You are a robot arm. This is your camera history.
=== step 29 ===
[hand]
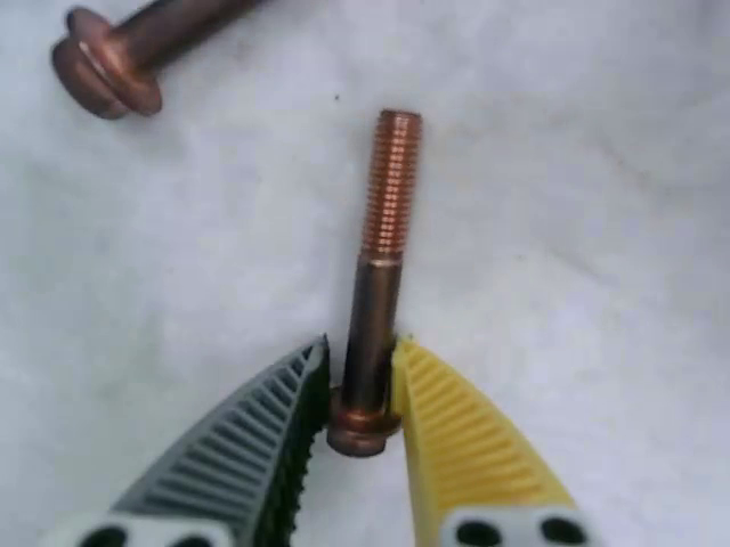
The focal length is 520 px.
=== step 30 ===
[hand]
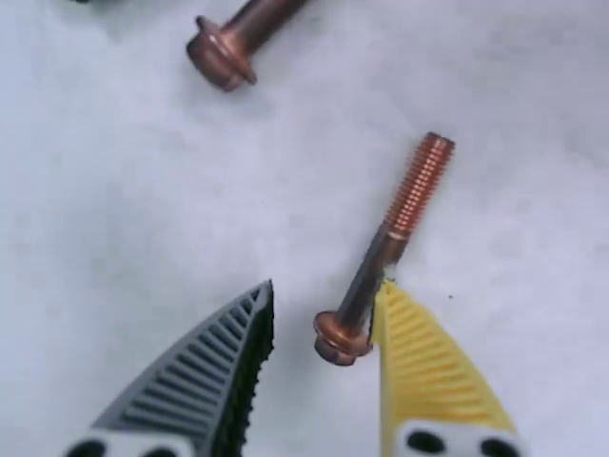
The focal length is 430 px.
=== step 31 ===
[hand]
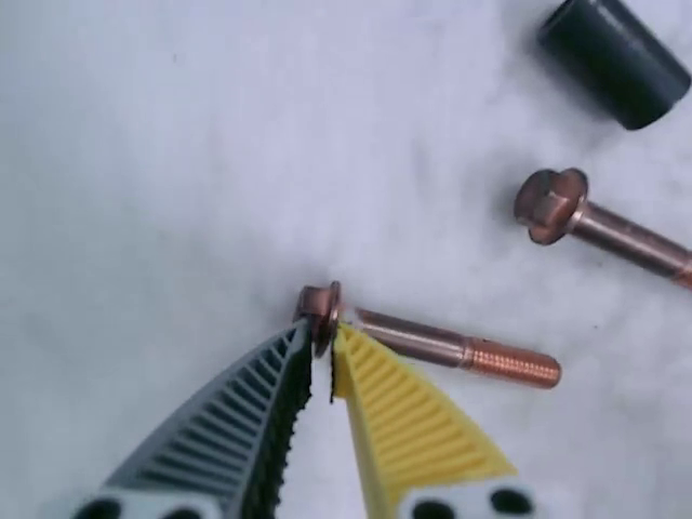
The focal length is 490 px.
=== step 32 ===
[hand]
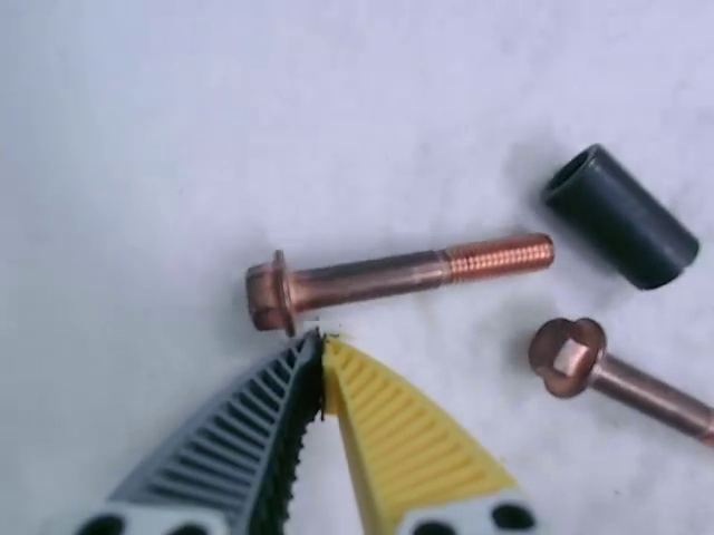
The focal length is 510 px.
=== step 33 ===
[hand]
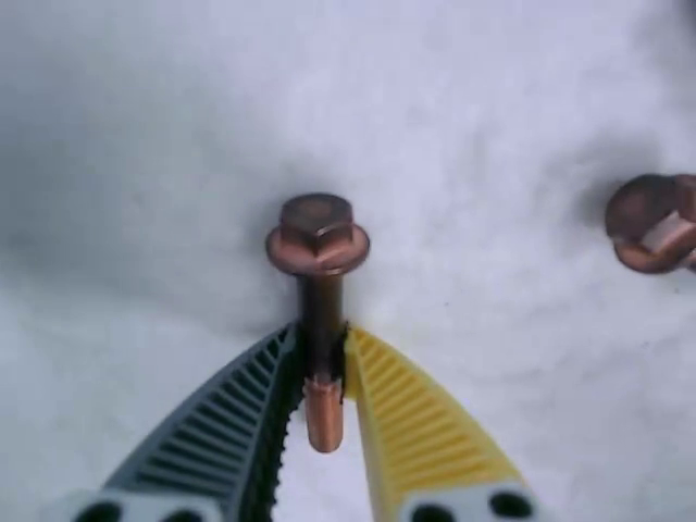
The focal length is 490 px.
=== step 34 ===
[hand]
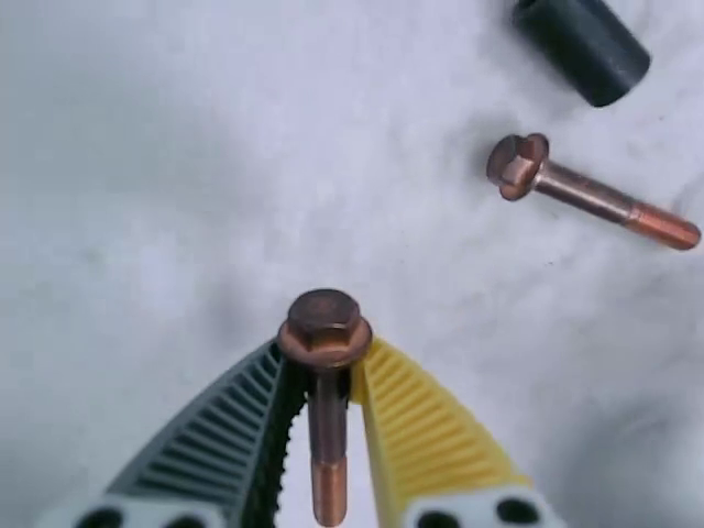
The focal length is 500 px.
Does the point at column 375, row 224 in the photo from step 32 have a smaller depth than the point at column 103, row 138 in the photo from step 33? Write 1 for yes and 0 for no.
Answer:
0
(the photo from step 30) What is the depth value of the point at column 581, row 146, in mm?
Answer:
115 mm
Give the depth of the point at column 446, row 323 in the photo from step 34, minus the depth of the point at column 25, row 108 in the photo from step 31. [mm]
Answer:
60 mm
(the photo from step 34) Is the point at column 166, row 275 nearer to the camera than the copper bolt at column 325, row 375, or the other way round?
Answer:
the copper bolt at column 325, row 375
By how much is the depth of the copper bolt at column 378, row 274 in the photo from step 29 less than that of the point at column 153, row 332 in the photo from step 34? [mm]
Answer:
75 mm
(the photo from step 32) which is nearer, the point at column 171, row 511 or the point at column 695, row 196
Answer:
the point at column 171, row 511
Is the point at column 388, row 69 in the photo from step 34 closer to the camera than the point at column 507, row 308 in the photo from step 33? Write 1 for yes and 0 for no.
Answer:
0
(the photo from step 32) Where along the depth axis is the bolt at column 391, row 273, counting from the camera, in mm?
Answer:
114 mm
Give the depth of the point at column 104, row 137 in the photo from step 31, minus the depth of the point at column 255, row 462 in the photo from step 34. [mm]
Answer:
36 mm
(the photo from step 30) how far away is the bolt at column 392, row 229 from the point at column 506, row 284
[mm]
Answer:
43 mm
